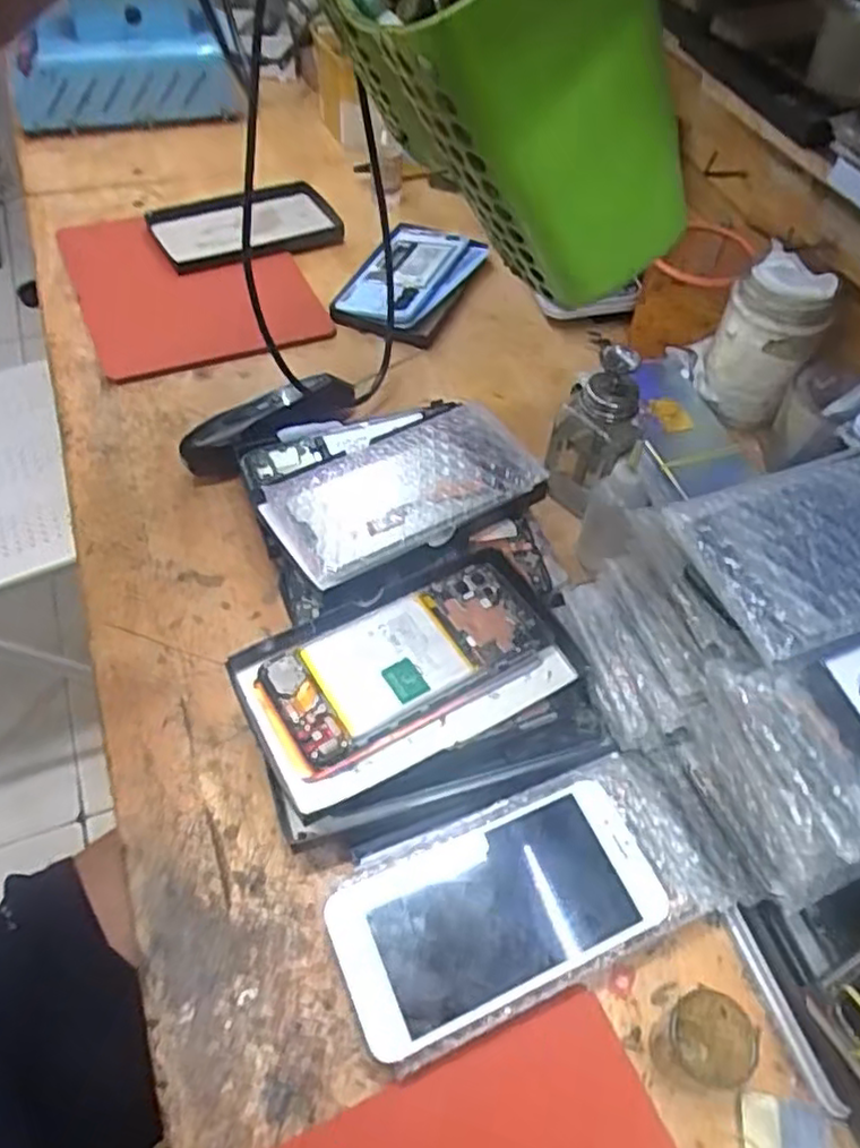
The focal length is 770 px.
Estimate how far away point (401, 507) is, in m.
0.512
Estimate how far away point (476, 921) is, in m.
0.376
